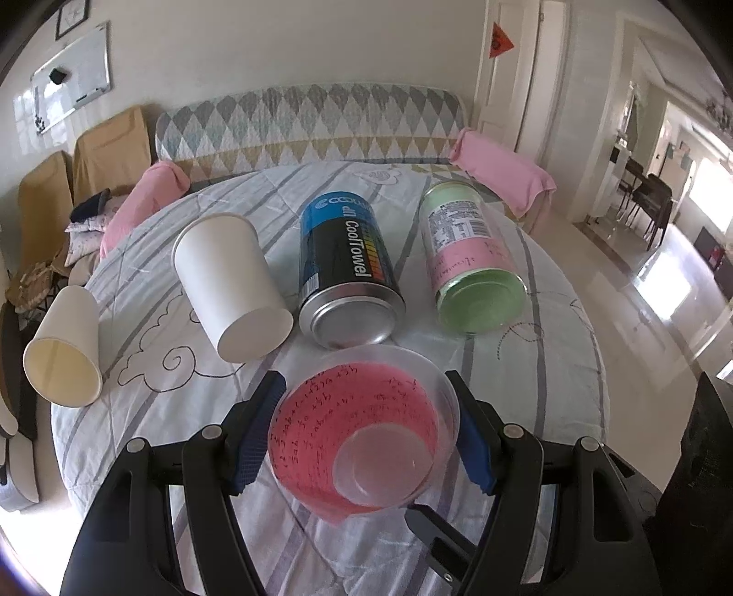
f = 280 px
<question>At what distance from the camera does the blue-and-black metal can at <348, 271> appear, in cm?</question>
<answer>Estimated at 14.9 cm.</answer>
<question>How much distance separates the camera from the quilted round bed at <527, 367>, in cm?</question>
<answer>About 17.2 cm.</answer>
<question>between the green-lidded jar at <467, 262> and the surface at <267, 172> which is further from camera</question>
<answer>My answer is the surface at <267, 172>.</answer>
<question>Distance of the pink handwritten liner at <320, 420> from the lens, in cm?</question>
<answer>Its depth is about 8.9 cm.</answer>
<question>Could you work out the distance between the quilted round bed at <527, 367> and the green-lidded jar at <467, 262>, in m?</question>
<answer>About 0.090 m.</answer>
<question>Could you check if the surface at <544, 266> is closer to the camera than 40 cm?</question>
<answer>Yes.</answer>
